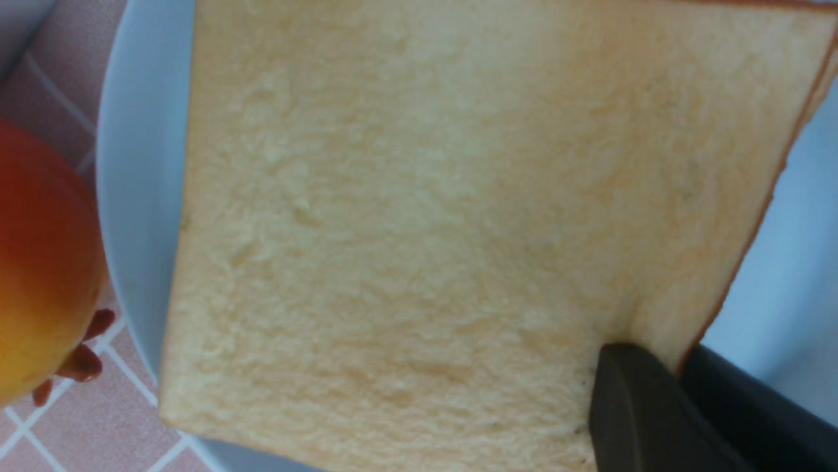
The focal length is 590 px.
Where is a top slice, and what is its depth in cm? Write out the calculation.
Position in the image: (425, 230)
Opposite edges: (179, 236), (754, 236)
Apparent size = 754 - 179 = 575 px
True size ≈ 10.5 cm
Distance from the camera = focal length · true size / apparent size = 590 · 10.5 / 575 = 10.8 cm
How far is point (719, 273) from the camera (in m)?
0.10
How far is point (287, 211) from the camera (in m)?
0.12
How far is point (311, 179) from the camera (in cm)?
11.3
